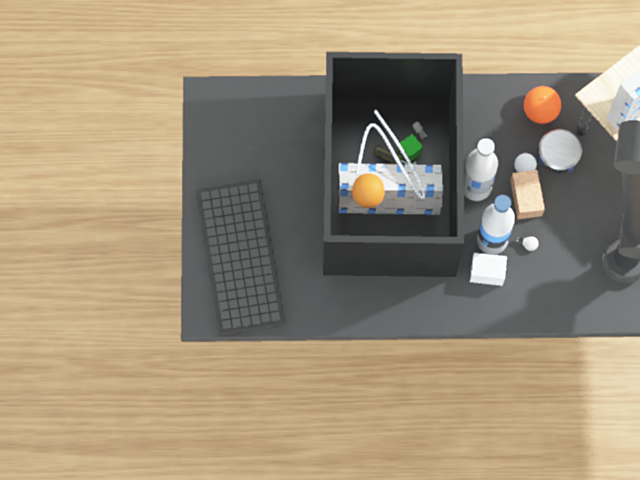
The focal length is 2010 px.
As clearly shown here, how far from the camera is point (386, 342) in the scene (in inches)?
183.97

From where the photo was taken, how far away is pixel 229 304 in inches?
153.28

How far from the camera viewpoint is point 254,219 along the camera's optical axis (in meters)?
3.946

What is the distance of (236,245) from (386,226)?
29.8cm

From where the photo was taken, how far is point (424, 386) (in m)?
4.642

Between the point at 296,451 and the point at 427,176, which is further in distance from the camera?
the point at 296,451

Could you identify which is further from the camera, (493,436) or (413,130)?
(493,436)

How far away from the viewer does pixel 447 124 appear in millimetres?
4021

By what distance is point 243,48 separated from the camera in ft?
16.051

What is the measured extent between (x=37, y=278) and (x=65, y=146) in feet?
1.094

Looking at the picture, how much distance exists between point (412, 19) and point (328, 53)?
1.120m

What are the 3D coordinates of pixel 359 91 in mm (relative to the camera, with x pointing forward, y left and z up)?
(3995, -78, 295)

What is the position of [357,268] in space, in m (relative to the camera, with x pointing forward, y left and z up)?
(3.882, -0.072, -0.055)

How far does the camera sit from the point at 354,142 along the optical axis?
4009 millimetres

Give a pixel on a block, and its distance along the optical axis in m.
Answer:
[488, 269], 3.883 m

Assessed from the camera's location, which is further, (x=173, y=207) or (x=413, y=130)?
(x=173, y=207)

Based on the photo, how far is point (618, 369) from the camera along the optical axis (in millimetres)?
4656

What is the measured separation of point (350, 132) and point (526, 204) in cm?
38.2
